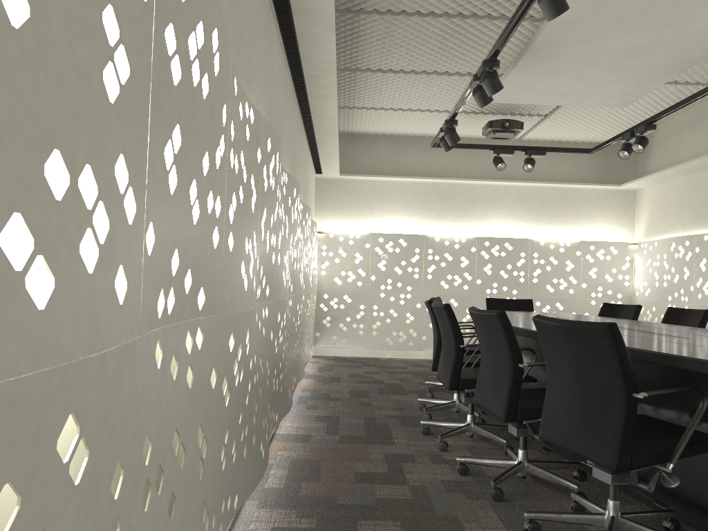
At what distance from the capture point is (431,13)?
12.4ft

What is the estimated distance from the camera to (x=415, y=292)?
6.88m

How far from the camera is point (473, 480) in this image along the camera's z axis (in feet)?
8.80

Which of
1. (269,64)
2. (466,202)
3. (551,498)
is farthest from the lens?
(466,202)

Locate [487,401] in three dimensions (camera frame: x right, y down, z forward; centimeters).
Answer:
(58, 59, 265)

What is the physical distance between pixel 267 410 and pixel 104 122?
76.2 inches

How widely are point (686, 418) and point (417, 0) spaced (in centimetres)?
261

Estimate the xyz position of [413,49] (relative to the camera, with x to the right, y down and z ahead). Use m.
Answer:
(0.42, -1.51, 4.28)

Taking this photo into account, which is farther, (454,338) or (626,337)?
(454,338)

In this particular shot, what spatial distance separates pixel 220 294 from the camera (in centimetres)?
149

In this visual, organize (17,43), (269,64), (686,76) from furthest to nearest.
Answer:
(686,76) > (269,64) > (17,43)

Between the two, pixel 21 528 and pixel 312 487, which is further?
pixel 312 487

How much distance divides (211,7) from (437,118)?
509 centimetres

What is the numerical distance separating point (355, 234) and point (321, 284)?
68 centimetres

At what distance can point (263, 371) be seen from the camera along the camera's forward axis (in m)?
2.39

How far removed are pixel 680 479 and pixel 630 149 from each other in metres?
3.09

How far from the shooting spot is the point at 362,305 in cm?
700

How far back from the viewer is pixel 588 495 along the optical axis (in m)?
2.54

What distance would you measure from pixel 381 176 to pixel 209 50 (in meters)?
5.65

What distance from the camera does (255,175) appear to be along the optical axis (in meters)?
2.00

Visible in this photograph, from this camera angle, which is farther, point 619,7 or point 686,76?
point 686,76

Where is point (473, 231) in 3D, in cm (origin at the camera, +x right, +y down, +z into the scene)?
(138, -39, 704)

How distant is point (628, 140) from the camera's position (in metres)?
4.75
